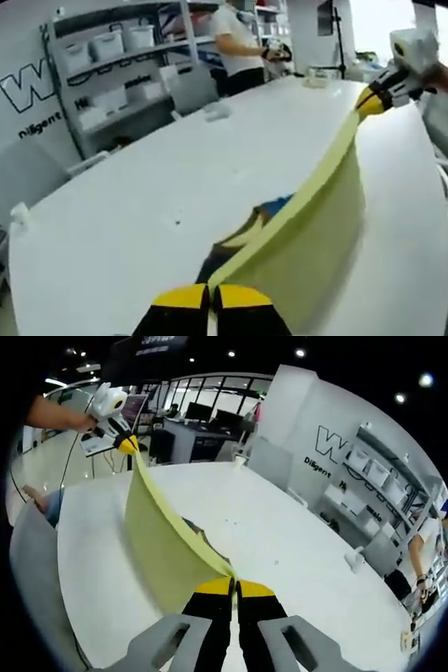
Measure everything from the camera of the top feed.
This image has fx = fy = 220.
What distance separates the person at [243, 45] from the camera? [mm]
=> 1374
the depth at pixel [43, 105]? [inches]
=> 65.6
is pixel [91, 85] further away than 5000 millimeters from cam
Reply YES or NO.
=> NO
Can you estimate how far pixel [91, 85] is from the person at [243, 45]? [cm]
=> 176.5
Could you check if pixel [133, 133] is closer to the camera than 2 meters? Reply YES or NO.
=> NO
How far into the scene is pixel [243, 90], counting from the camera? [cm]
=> 163.4
